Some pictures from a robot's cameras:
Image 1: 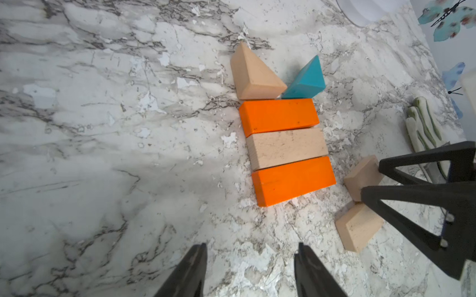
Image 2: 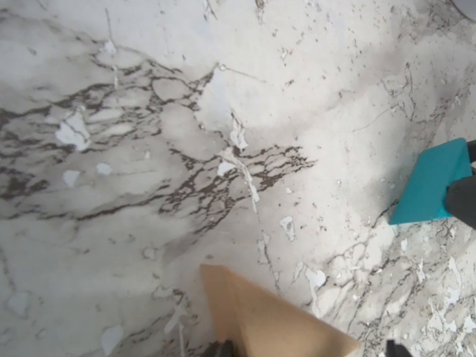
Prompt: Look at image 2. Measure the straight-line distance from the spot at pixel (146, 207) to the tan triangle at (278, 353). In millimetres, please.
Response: 61

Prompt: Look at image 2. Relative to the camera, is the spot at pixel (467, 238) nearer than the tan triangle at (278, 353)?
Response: no

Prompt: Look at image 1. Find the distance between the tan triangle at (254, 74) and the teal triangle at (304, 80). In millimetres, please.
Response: 60

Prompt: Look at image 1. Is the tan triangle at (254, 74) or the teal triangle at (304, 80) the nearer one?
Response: tan triangle

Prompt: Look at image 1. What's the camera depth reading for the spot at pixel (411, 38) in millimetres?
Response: 433

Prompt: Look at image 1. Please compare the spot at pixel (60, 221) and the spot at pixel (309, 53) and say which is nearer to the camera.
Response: spot at pixel (60, 221)

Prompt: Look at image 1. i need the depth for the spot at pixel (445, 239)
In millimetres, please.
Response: 123

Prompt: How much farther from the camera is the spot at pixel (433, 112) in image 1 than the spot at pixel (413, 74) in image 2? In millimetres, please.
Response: 189

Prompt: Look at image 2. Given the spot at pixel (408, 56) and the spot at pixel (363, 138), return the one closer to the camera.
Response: spot at pixel (363, 138)

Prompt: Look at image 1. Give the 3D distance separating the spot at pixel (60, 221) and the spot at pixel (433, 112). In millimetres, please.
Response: 595

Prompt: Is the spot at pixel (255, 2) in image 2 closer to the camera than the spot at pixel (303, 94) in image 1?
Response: yes

